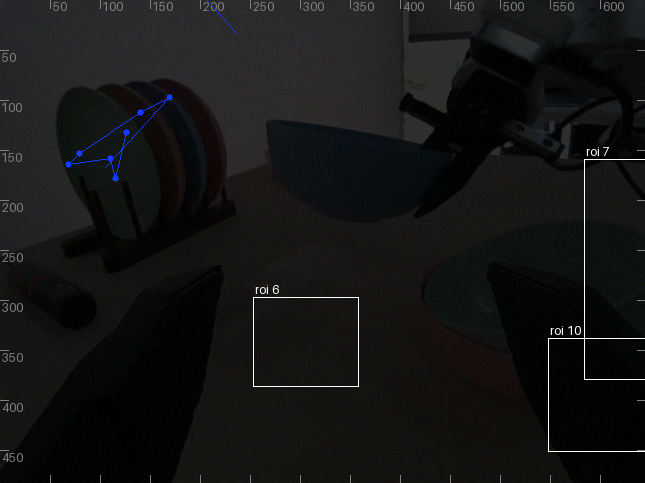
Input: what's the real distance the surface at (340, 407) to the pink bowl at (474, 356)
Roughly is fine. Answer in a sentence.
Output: The estimated distance from the pink bowl at (474, 356) to the surface at (340, 407) is 9 centimeters.
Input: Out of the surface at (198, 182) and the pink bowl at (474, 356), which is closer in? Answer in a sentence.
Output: Between the surface at (198, 182) and the pink bowl at (474, 356), the one more in the foreground is the pink bowl at (474, 356).
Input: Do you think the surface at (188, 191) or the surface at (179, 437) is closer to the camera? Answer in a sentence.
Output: Looking at the surface at (188, 191) and the surface at (179, 437), what sits nearer the lens is the surface at (179, 437).
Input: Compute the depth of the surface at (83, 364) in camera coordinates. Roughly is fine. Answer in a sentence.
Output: The surface at (83, 364) sits 6 centimeters from the camera.
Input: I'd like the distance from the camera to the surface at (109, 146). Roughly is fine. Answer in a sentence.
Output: The surface at (109, 146) appears at a camera distance of 48 centimeters.
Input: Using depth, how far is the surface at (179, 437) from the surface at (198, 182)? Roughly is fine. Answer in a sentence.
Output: A straight line from the surface at (179, 437) to the surface at (198, 182) would be 48 centimeters long.
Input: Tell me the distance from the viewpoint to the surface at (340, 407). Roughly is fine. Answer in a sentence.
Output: The surface at (340, 407) has a depth from the camera of 25 centimeters.
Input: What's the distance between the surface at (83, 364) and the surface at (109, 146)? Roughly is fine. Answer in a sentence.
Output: The surface at (83, 364) and the surface at (109, 146) sit about 49 centimeters from each other.
